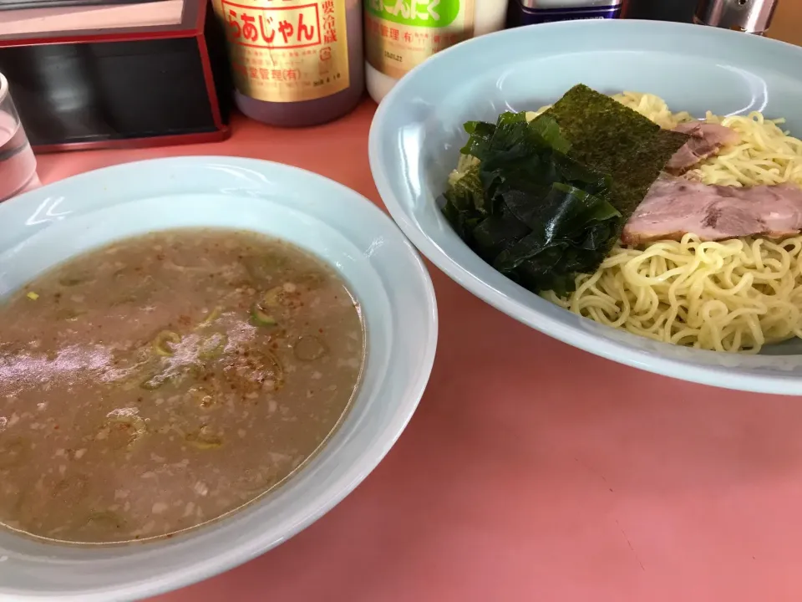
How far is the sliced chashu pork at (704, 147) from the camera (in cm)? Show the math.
Edge pixels: (665, 170), (730, 129)
True size ≈ 4.0 cm
Size in the image = √((730 − 665)² + (170 − 129)²) = 77 px
Focal length ≈ 650 px
Distance from the camera = focal length × true size / size in the image = 650 × 4.0 / 77 = 33.8 cm
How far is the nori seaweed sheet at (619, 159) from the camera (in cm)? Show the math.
Edge pixels: (546, 110), (649, 188)
True size ≈ 6.6 cm
Size in the image = √((649 − 546)² + (188 − 110)²) = 129 px
Distance from the camera = focal length × true size / size in the image = 650 × 6.6 / 129 = 33.3 cm
